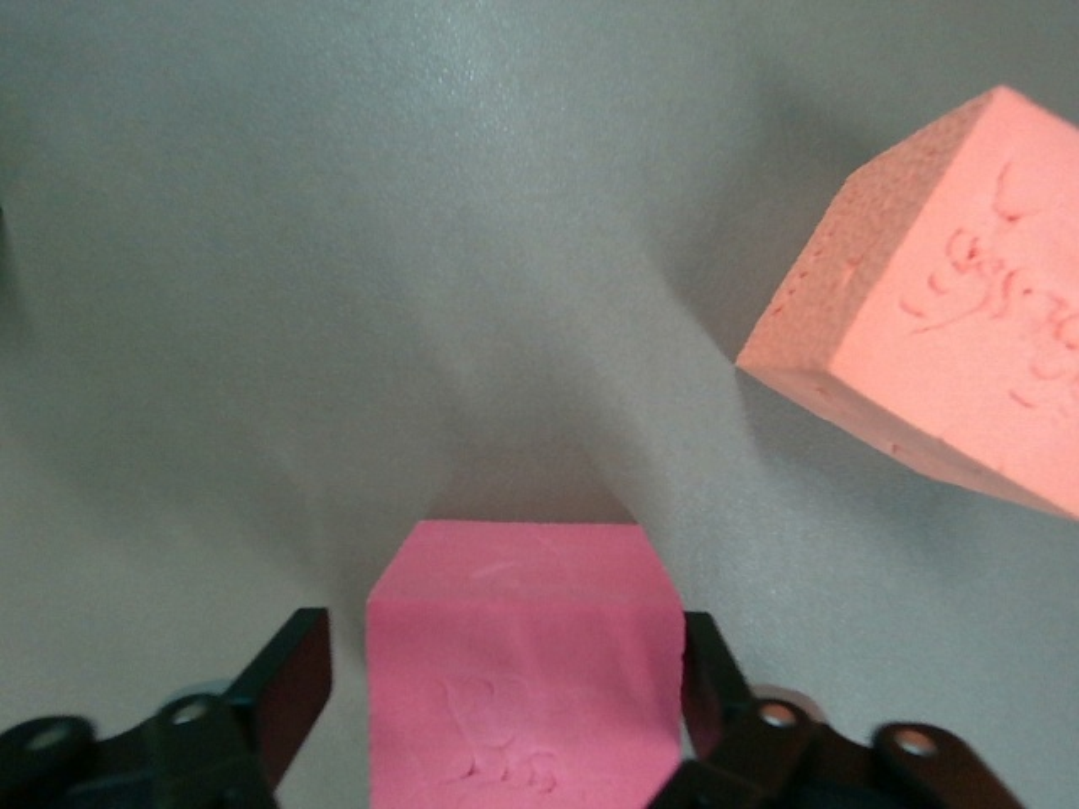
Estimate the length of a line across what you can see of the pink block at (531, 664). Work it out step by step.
Real size ~ 5.9 cm
Opposite edges: (368, 664), (680, 664)
Size in the image = 680 - 368 = 312 px
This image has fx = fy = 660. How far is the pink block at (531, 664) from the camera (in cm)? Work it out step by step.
Depth = focal length * real size / size in the image = 660 * 5.9 / 312 = 12.5 cm
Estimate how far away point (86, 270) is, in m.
0.174
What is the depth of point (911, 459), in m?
0.164
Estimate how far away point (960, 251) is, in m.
0.119
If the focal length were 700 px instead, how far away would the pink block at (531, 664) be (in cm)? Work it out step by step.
Depth = focal length * real size / size in the image = 700 * 5.9 / 312 = 13.2 cm
